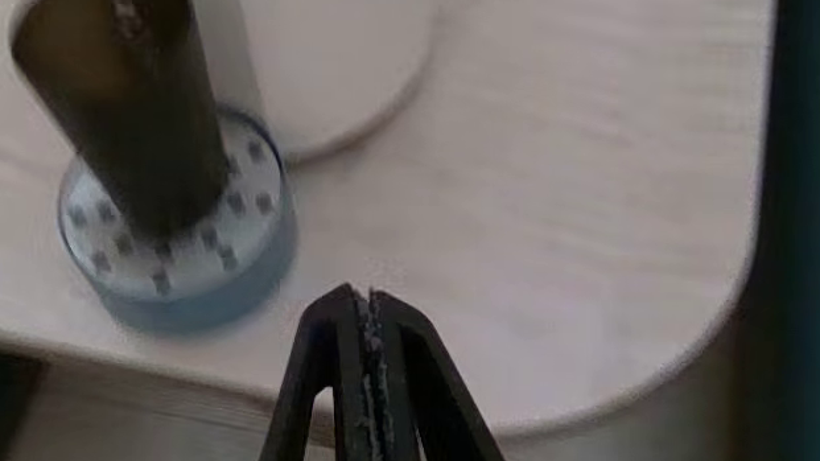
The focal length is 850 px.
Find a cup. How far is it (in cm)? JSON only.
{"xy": [112, 66], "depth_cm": 34.2}
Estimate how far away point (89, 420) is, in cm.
127.7
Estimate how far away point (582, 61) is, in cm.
47.5
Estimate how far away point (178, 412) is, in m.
1.267
